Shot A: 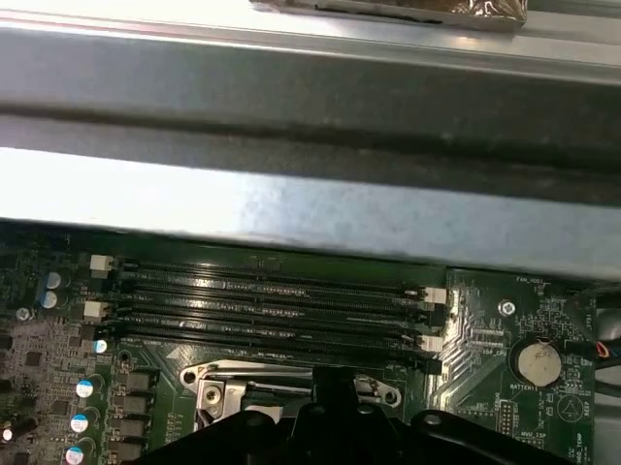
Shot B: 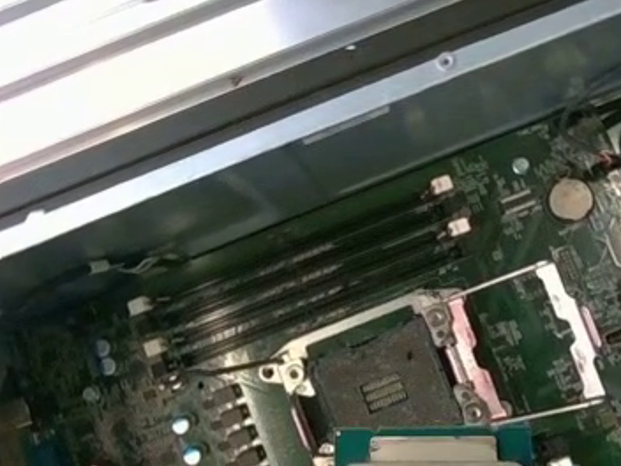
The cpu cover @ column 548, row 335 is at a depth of 313 millimetres.
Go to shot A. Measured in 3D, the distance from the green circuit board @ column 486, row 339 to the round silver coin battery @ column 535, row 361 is 23 millimetres.
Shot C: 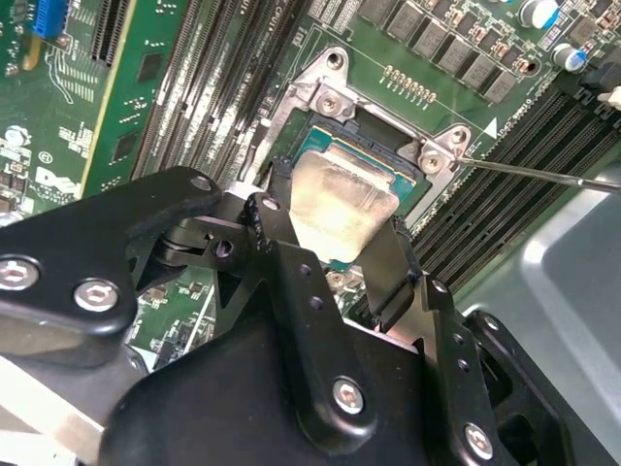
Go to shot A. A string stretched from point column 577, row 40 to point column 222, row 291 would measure 247 millimetres.
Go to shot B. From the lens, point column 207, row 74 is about 373 millimetres away.
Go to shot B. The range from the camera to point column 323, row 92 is 186 millimetres.
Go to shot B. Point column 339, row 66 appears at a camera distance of 185 millimetres.
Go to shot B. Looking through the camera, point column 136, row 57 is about 381 millimetres away.
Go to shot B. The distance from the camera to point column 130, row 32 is 384 millimetres.
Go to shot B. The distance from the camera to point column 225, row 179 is 243 millimetres.
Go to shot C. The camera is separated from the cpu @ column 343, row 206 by 146 millimetres.
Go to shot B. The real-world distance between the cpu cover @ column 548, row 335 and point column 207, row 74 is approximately 216 millimetres.
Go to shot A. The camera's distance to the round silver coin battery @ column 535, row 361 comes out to 174 millimetres.
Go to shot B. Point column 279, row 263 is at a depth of 332 millimetres.
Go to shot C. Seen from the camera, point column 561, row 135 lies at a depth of 146 millimetres.
